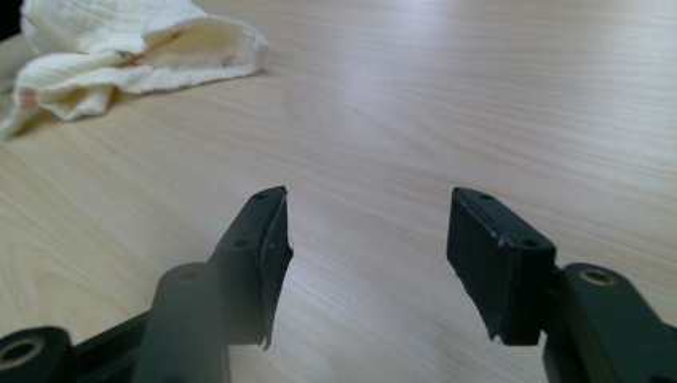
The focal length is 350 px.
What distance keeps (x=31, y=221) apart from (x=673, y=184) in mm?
345

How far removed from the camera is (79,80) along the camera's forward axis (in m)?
0.295

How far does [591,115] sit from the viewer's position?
19.0 cm

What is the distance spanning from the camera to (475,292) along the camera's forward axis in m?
0.084

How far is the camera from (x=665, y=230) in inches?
5.54

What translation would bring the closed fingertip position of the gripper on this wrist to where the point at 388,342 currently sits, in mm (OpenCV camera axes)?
(10, 51, 18)

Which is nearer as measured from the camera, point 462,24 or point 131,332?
point 131,332

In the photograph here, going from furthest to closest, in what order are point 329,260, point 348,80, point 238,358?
point 348,80
point 329,260
point 238,358

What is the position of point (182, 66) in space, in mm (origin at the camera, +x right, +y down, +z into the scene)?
(-144, -116, 321)

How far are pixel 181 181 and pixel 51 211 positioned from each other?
3.33 inches

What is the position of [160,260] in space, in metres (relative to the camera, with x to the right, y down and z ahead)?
(-0.090, 0.035, 0.175)

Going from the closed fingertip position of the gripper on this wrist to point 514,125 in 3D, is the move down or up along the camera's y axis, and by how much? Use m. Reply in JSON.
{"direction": "up", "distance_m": 0.044}

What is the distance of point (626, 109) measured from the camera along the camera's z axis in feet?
0.620

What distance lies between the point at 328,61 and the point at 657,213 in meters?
0.227

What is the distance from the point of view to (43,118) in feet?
0.985

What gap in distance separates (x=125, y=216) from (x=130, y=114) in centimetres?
11.9

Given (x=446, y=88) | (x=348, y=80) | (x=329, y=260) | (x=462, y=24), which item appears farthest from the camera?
(x=462, y=24)

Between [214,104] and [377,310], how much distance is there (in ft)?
0.669

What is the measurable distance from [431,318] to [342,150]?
0.357ft

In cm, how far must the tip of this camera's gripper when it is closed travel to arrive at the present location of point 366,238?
5.3

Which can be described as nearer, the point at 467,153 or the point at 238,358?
the point at 238,358

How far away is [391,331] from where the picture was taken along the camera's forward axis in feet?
0.437

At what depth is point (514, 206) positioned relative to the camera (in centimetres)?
16.1

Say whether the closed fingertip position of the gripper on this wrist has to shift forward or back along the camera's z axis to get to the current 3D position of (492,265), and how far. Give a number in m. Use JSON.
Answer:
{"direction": "back", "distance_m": 0.037}

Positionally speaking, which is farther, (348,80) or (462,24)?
(462,24)

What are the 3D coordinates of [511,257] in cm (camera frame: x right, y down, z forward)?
(3.4, 1.3, 6.8)

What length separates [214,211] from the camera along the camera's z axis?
0.629 ft
